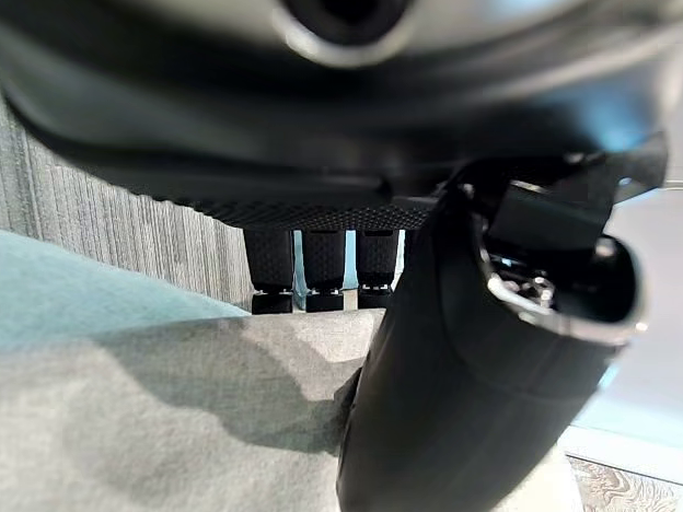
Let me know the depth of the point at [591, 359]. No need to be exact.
0.06 m.
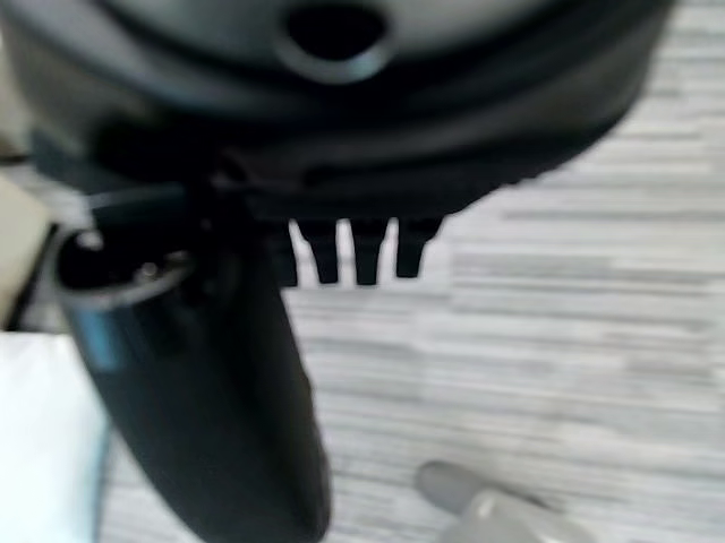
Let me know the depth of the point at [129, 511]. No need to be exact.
0.64 m.
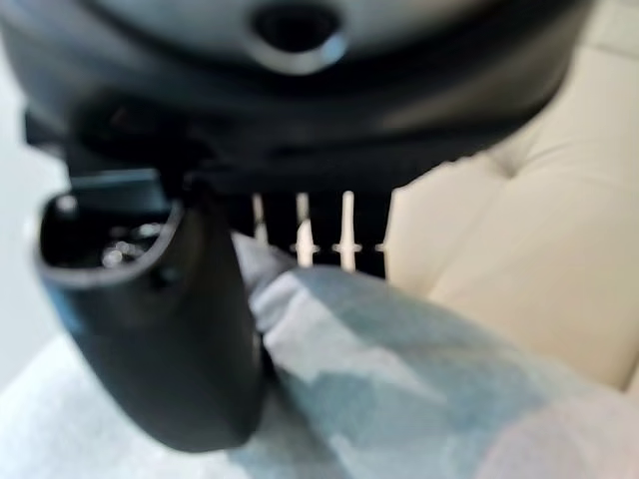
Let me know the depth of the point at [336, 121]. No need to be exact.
0.06 m.
